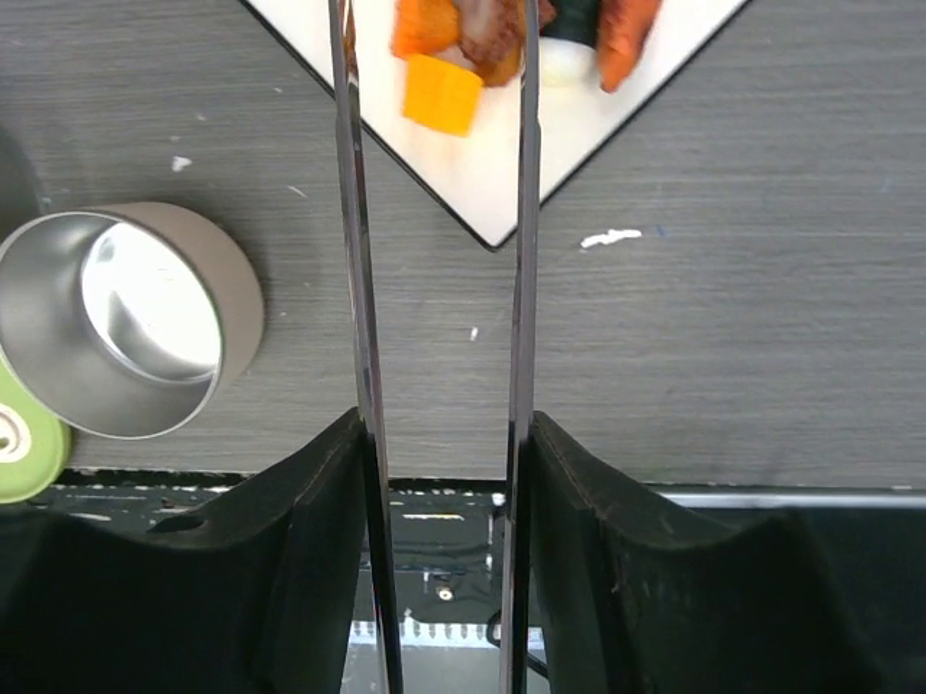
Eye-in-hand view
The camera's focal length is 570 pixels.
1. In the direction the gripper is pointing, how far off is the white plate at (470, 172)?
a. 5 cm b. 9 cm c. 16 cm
c
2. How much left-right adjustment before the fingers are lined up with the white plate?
Right: 1 cm.
